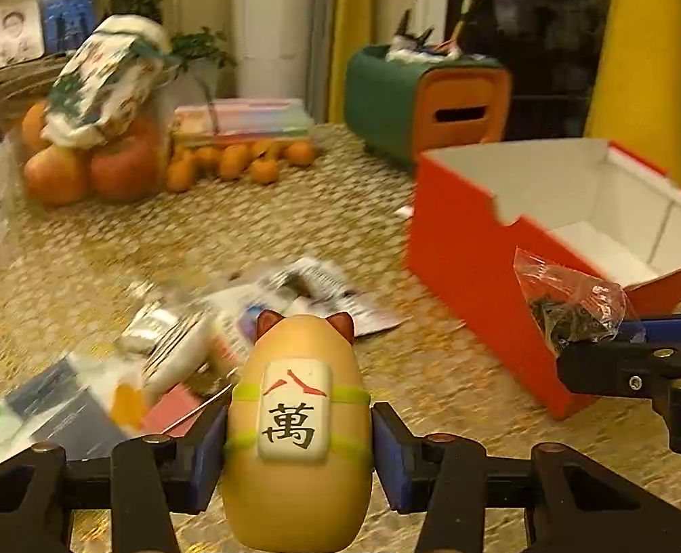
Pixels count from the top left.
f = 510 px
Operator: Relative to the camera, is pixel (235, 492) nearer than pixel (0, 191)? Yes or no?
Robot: Yes.
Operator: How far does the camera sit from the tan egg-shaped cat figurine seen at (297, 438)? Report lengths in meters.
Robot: About 0.120 m.
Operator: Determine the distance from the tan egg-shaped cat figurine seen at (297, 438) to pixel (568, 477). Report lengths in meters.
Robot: About 0.065 m.
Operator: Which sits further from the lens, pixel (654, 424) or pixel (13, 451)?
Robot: Pixel (654, 424).
